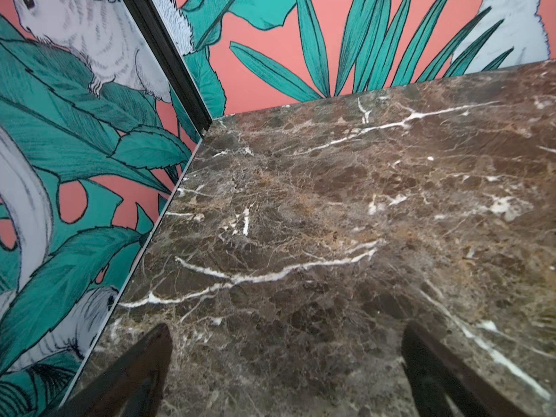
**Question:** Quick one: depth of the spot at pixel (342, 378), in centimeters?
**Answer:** 17.6 cm

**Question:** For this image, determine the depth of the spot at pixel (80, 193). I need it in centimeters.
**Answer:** 29.6 cm

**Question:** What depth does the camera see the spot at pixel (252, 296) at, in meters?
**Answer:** 0.234 m

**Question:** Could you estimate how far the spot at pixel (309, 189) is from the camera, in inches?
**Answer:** 11.7 in

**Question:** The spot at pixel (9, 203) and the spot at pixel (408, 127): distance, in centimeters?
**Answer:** 45.8 cm

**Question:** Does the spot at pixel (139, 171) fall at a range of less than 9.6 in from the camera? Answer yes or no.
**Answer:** no

